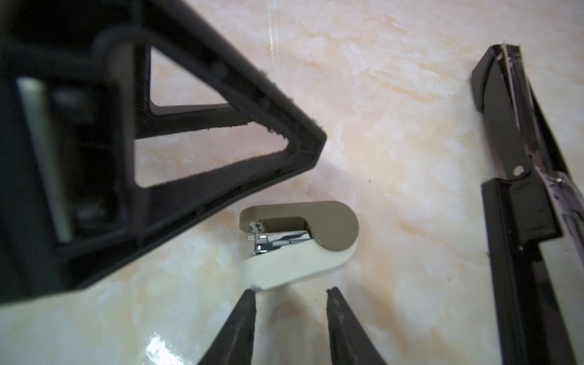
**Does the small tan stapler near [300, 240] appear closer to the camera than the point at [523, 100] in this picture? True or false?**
True.

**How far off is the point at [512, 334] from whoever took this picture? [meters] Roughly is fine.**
0.10 m.

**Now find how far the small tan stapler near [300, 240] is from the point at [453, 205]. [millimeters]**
113 mm.

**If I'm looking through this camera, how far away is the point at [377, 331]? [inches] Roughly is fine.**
4 in.

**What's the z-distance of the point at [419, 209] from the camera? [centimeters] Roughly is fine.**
14 cm.

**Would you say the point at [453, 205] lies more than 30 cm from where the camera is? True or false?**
False.

